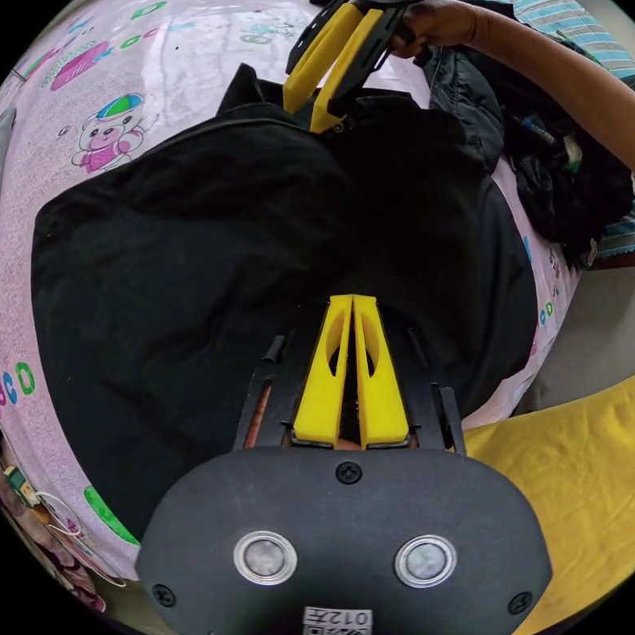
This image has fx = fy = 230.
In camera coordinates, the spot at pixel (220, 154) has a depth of 12.5 cm.
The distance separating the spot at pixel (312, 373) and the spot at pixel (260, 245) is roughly 11.1 cm.
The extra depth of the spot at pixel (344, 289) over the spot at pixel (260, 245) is 3.4 cm.
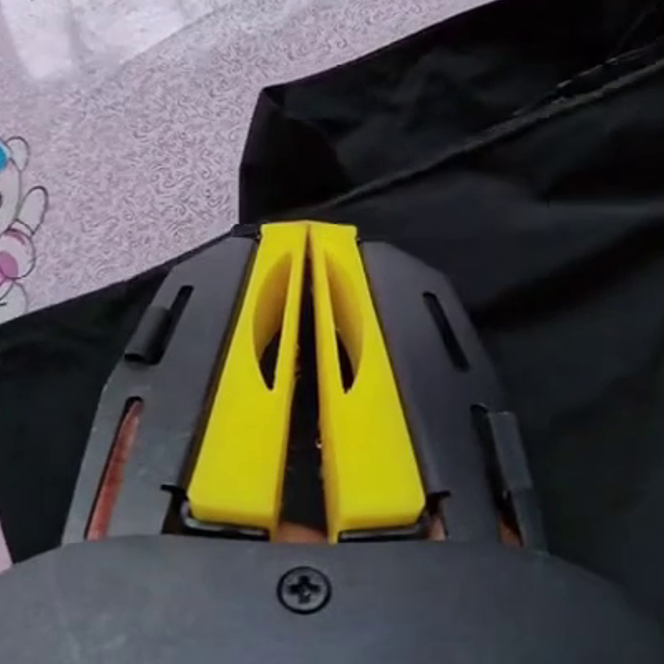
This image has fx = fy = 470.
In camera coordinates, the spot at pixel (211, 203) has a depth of 22.5 cm.
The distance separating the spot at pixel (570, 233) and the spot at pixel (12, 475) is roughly 27.3 cm.
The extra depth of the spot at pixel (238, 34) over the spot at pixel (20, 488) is 3.0 cm.
